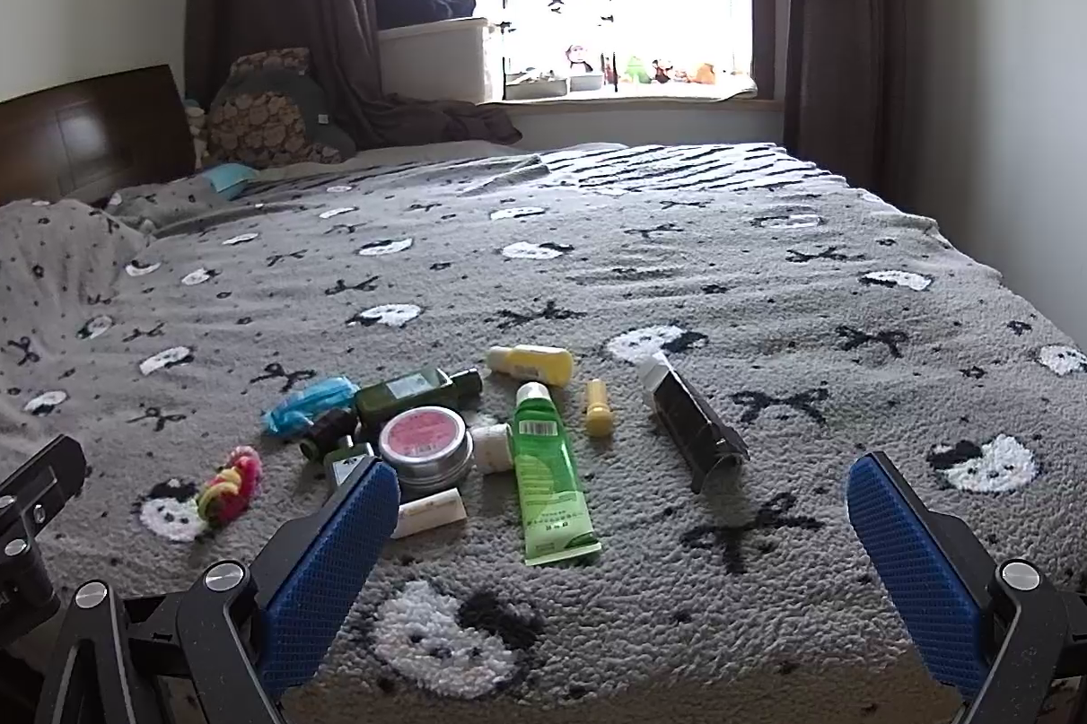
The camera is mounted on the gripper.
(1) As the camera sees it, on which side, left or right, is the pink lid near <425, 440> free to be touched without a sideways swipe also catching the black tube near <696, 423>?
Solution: left
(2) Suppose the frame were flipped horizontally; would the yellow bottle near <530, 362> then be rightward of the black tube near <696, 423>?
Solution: yes
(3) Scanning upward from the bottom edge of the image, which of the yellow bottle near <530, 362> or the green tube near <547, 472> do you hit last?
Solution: the yellow bottle
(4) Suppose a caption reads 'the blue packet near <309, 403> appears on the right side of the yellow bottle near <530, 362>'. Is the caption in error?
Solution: yes
